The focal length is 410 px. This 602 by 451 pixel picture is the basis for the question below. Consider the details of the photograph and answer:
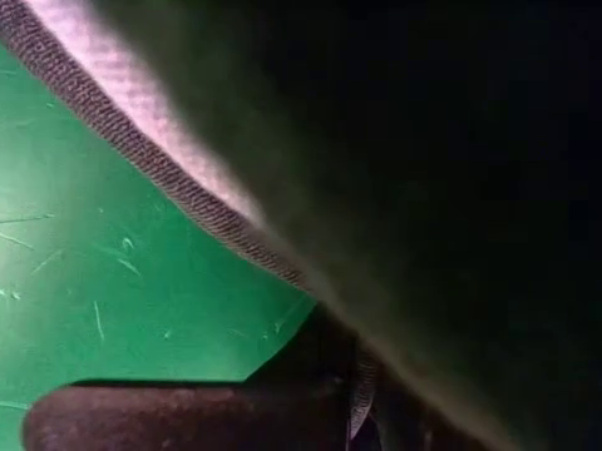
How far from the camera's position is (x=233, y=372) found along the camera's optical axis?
0.13 metres

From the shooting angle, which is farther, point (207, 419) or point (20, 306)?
point (20, 306)

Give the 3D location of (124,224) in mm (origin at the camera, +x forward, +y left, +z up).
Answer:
(118, 51, 0)

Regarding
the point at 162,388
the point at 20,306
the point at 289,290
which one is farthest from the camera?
the point at 289,290

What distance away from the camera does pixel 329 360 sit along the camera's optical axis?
0.06 metres

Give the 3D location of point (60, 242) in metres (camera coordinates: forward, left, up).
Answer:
(0.109, 0.064, -0.005)

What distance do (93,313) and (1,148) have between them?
0.05 metres

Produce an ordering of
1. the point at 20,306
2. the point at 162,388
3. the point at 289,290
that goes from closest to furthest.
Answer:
the point at 162,388 < the point at 20,306 < the point at 289,290

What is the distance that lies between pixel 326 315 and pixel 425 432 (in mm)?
30

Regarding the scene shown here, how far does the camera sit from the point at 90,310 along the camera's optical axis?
0.11 m

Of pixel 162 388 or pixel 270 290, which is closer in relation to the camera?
pixel 162 388

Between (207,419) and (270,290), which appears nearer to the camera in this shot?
(207,419)

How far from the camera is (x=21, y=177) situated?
0.349 ft

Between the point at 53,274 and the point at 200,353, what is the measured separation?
1.83 inches

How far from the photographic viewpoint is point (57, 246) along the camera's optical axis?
0.357 ft

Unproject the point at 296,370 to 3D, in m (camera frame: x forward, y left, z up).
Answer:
(0.061, 0.001, -0.022)

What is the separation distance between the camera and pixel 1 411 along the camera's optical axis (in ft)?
0.33

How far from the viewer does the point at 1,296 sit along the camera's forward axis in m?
0.10

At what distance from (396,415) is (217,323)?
7.1 centimetres

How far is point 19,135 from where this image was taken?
4.20 inches

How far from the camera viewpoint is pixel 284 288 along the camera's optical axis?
14.1 cm
